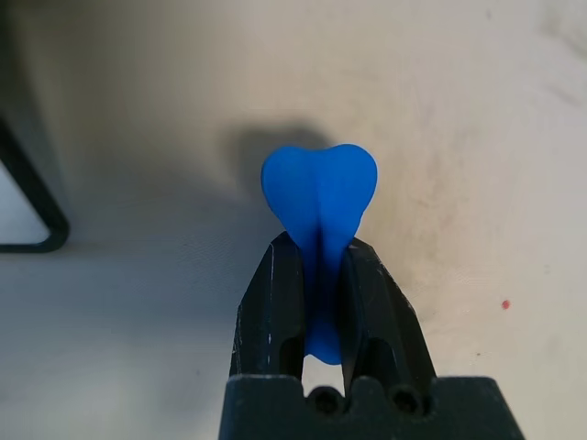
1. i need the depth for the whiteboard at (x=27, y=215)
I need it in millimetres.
roughly 129 millimeters
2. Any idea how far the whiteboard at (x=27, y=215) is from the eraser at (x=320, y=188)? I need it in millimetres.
roughly 107 millimeters
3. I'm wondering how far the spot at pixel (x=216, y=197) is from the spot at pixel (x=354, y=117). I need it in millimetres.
roughly 59 millimeters
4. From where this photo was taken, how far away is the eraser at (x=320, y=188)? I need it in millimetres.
roughly 103 millimeters
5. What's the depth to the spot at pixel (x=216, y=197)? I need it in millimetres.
roughly 136 millimeters
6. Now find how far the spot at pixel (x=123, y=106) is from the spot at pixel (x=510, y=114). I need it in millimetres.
roughly 143 millimeters
